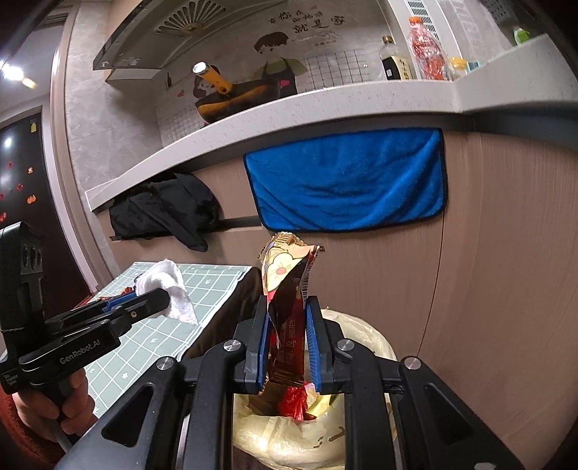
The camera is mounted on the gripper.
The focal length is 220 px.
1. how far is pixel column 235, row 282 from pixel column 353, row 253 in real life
Pixel column 353, row 253 and pixel column 235, row 282 are 256 millimetres apart.
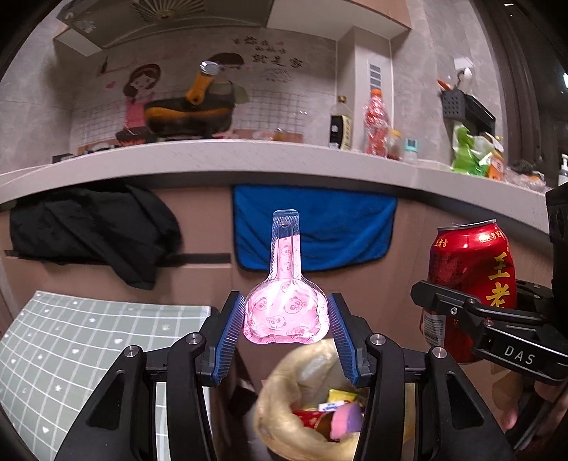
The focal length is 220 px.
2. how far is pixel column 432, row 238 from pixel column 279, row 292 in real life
Pixel column 279, row 292 and pixel column 432, row 238 are 435 millimetres apart.
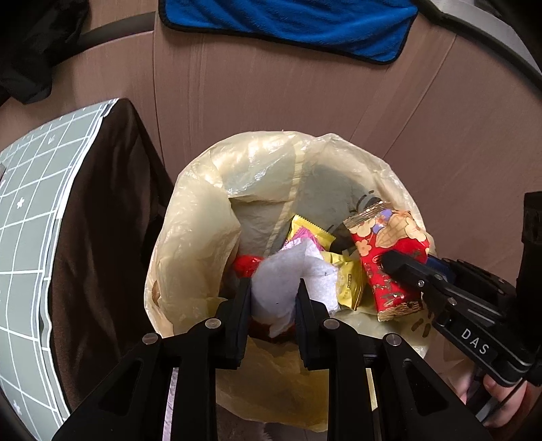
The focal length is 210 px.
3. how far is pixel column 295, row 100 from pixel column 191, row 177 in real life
Pixel column 191, row 177 and pixel column 295, row 100 are 252 millimetres apart.
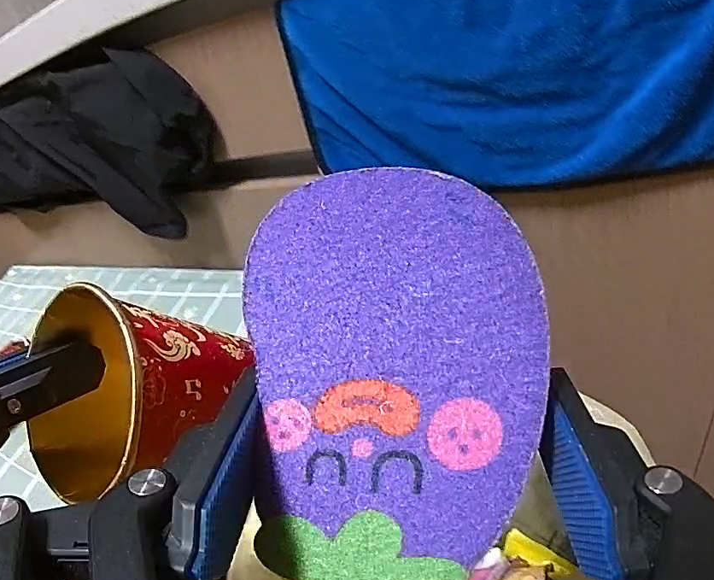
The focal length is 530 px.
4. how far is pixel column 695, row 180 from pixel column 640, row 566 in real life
Pixel column 640, row 566 and pixel column 695, row 180 are 360 millimetres apart.
